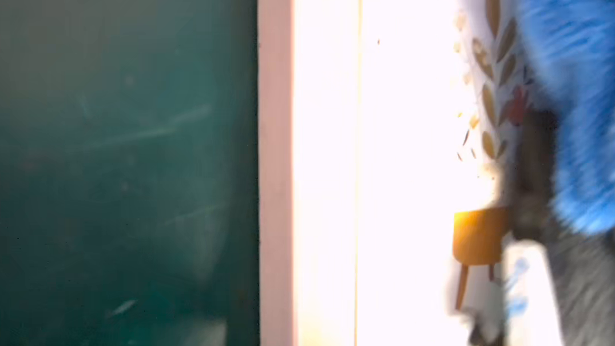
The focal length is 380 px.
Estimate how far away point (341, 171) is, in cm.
7.8
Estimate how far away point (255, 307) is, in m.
0.096
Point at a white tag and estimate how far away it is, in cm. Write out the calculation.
Position in the image: (533, 321)
Edge pixels: (505, 305), (556, 304)
Apparent size = √((556 − 505)² + (305 − 304)²) = 51 px
Actual size ≈ 1.2 cm
Depth = focal length × actual size / apparent size = 380 × 1.2 / 51 = 8.9 cm
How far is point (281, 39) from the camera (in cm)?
7.5
